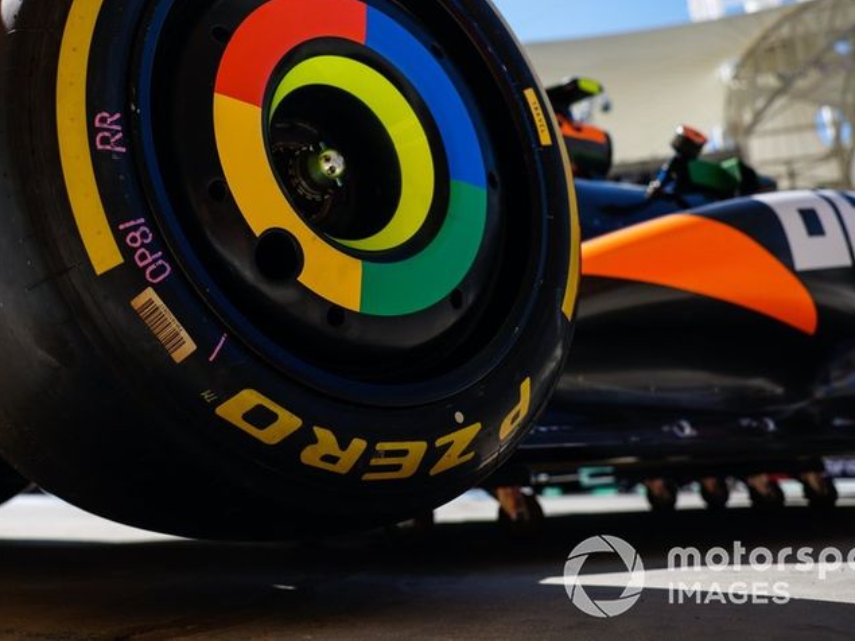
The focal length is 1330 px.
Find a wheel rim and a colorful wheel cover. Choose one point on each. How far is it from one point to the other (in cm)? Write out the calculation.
Wheel rim: at (325, 170), depth: about 141.7 cm
Colorful wheel cover: at (400, 241), depth: about 138.4 cm
Offset in the image plane: about 10.7 cm
Depth offset = 141.7 - 138.4 = 3.3 cm
Total distance = sqrt(offset in the image plane^2 + depth offset^2) = sqrt(10.7^2 + 3.3^2) = 11.2 cm
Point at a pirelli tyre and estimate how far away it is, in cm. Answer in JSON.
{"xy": [245, 212], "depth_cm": 128.0}
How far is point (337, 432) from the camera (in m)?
1.23
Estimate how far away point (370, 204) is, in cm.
144.0
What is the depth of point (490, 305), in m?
1.46
